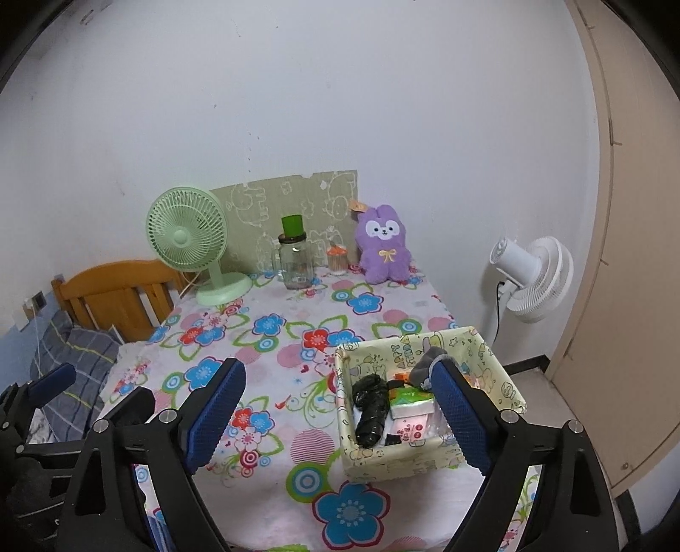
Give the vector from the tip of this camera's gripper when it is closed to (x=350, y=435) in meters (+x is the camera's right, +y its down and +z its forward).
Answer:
(0.010, 0.096, 0.086)

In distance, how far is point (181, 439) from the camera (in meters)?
0.06

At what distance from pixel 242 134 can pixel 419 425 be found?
774 millimetres

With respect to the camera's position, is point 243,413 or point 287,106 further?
point 287,106

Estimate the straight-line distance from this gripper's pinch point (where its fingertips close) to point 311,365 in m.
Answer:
0.32

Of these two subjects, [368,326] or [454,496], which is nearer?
[454,496]

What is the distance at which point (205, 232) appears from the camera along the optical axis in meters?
0.52

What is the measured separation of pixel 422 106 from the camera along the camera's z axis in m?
0.58

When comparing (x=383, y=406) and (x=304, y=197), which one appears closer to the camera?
(x=383, y=406)

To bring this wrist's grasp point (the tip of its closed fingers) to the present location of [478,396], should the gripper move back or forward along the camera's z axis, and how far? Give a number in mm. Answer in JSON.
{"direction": "back", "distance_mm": 48}

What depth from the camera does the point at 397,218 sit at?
27.23 inches

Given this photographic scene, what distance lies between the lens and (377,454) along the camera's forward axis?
0.627 feet

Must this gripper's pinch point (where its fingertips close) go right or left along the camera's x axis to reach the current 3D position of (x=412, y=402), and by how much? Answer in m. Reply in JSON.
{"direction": "right", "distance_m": 0.085}

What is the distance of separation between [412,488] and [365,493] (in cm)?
5.5

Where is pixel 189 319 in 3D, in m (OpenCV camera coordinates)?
(-0.377, 0.073, 0.586)

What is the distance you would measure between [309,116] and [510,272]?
2.364 ft

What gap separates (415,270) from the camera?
725 millimetres

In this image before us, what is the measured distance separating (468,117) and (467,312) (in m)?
0.69

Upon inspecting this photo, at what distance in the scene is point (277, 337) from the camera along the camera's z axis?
0.51 m

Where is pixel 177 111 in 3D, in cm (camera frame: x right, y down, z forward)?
(-48.2, -54.0, 53.8)

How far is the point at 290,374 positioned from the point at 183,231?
0.39m

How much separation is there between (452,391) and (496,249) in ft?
2.49

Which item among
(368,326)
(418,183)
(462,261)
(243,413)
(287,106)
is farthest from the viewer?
(462,261)

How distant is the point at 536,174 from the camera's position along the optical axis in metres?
0.66

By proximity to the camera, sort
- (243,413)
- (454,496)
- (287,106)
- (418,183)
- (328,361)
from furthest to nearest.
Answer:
(418,183)
(287,106)
(328,361)
(243,413)
(454,496)

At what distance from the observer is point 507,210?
72.6 cm

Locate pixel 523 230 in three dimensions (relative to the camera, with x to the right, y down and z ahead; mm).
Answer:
(673, -221, 759)
